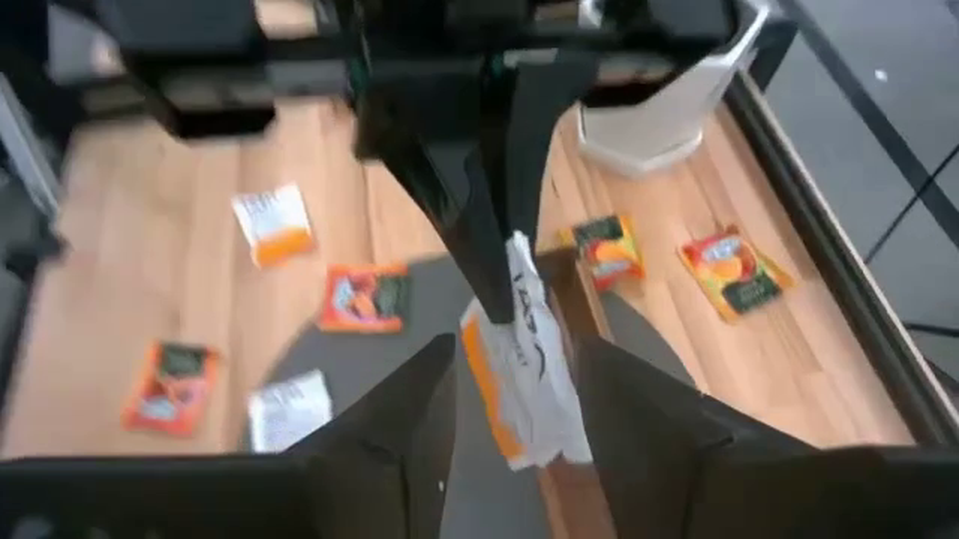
Input: Shift needed to aim at the sachet seen at <523, 367>, excluding any forward motion? Reply in plain English.
Output: 0.2 inches right and 0.9 inches down in the tool frame.
Input: Depth estimate for the sachet seen at <523, 367>, please. Reply in plain English.
Output: Around 5.8 inches.
